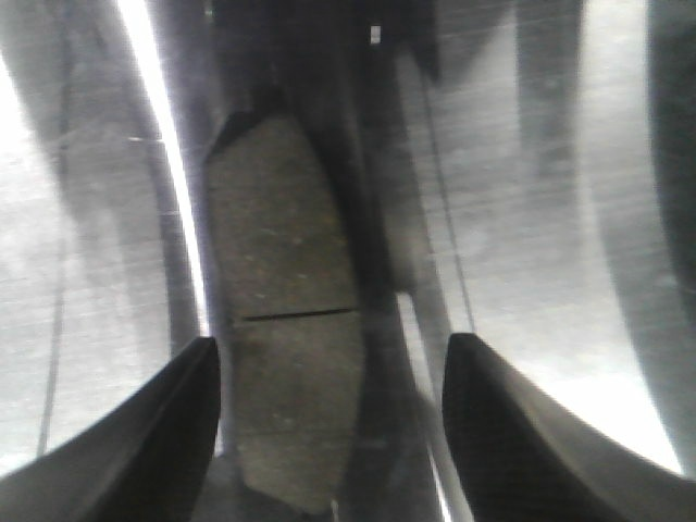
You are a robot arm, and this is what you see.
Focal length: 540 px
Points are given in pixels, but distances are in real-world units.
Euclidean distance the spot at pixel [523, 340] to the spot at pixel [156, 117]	4.7 inches
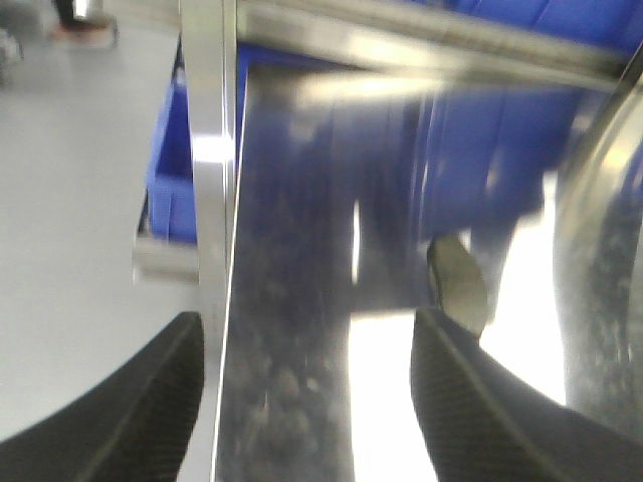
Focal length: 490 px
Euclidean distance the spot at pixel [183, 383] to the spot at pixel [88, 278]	48.0 inches
